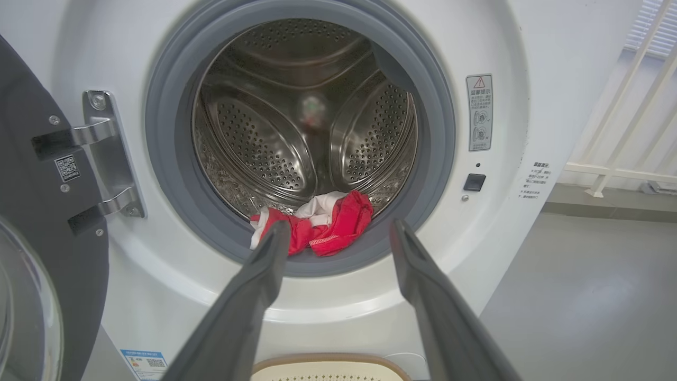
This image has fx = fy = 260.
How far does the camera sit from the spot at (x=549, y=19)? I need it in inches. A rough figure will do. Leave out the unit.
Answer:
8
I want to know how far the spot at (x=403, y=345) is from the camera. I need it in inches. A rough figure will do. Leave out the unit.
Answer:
16
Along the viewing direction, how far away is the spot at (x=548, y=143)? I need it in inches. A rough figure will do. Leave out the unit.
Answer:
10
